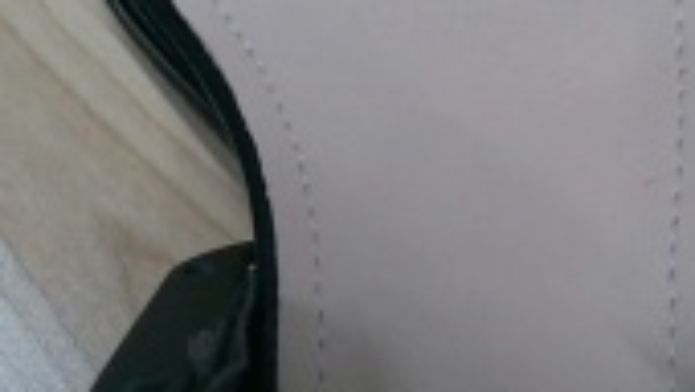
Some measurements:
If I drew a straight line from the surface at 652,324 to the surface at 333,71, how long would it be (mm)? Spell it out. Thirty-nine millimetres
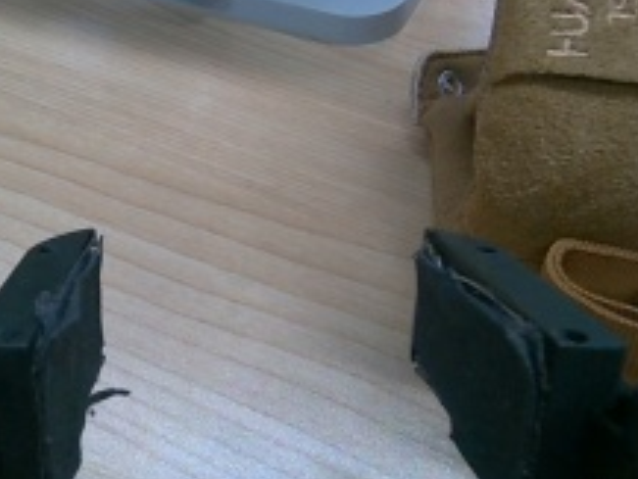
If I drew a straight line from the surface at 330,221 to the surface at 116,354, how long would it be (mm)? Spell it out. Seventy-three millimetres
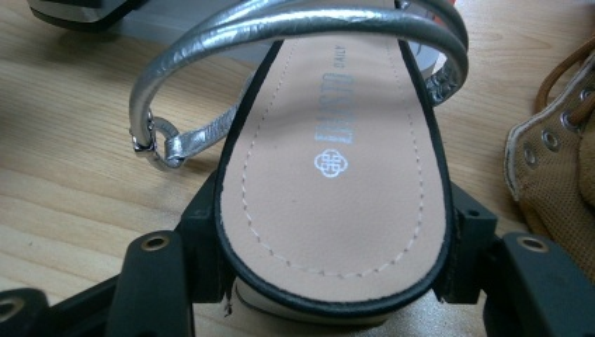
If I drew a straight line from the surface at 326,101 to the surface at 552,169, how long would it be (mm)? Spell it out. Ninety-three millimetres
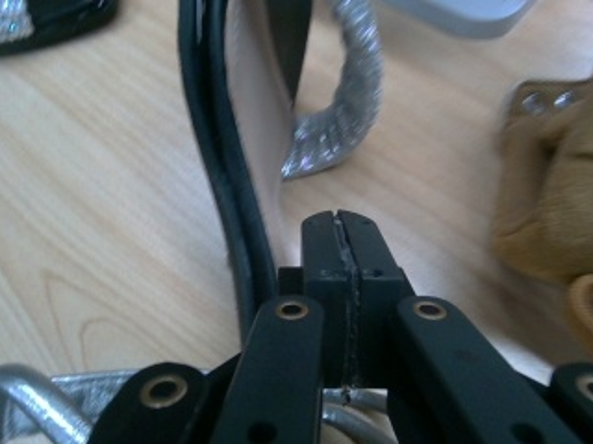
If I drew a straight line from the surface at 334,167 to the surface at 419,141, how long would it be (mm)? Spell it out. Forty-one millimetres
